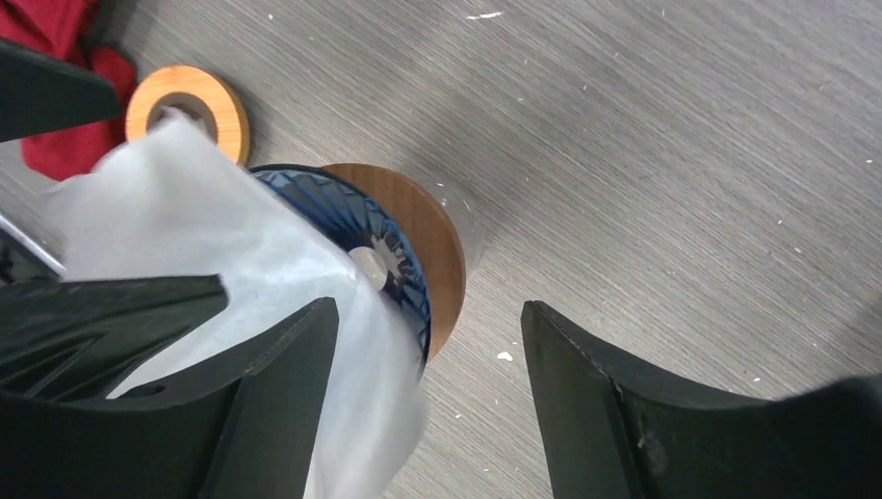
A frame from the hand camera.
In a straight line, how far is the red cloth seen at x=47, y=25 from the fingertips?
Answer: Approximately 0.373 metres
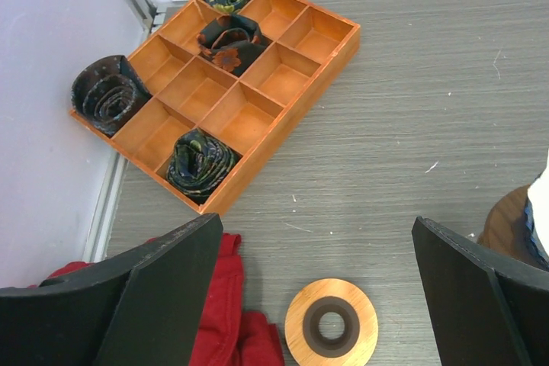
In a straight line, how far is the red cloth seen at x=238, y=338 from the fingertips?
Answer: Approximately 0.265 metres
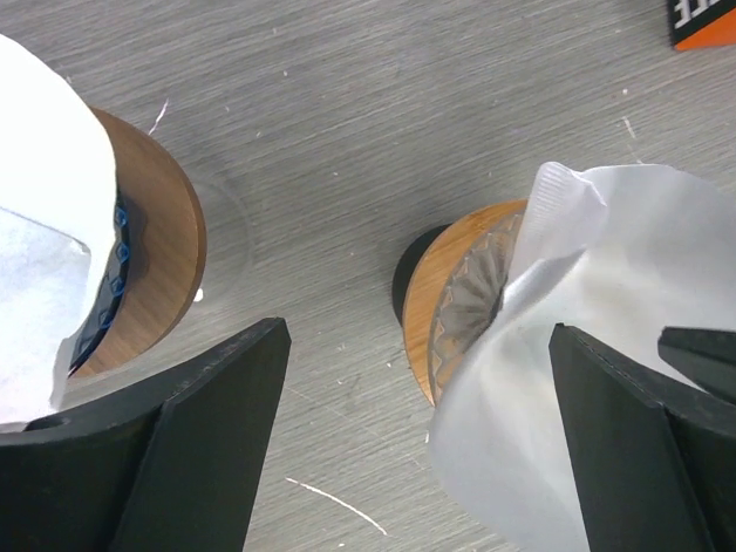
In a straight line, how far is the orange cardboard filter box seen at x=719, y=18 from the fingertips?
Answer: Approximately 0.298 metres
